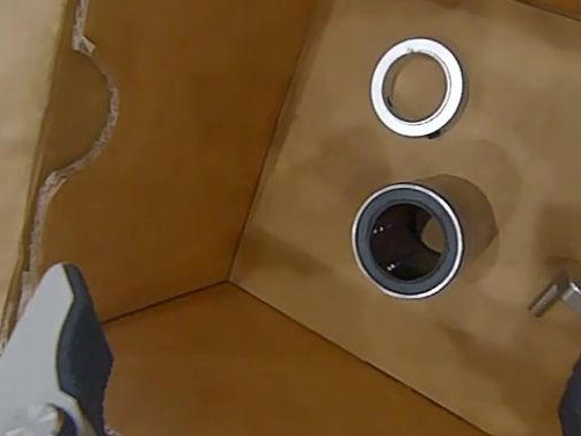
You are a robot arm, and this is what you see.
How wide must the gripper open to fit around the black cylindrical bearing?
0.048 m
